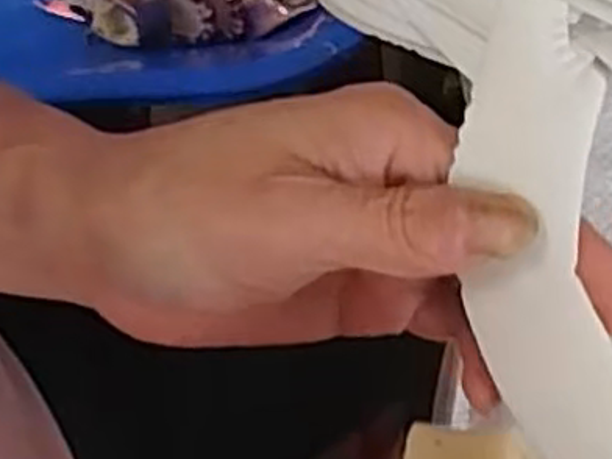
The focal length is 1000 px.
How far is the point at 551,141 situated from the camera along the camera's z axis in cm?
20.9

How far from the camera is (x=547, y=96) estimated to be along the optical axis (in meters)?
0.208

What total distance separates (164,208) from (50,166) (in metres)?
0.042

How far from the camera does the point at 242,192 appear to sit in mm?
216

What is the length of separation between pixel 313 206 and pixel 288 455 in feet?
0.674

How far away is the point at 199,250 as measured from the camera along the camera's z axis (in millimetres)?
216

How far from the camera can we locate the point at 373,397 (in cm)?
39.5

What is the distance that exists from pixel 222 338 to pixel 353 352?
14.2cm

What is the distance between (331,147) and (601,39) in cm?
12.7

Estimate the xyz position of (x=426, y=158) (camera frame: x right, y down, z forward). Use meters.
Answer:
(0.027, -0.016, 0.222)

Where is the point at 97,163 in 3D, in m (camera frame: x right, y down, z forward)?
(-0.047, -0.016, 0.240)

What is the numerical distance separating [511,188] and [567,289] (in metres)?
0.025

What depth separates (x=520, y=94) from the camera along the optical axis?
21.0 cm

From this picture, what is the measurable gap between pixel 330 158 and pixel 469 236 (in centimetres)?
3.6

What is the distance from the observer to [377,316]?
26.3 cm

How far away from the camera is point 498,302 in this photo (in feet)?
0.727

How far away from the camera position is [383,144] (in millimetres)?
223

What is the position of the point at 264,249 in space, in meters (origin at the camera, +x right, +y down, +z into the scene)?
(-0.008, 0.004, 0.214)
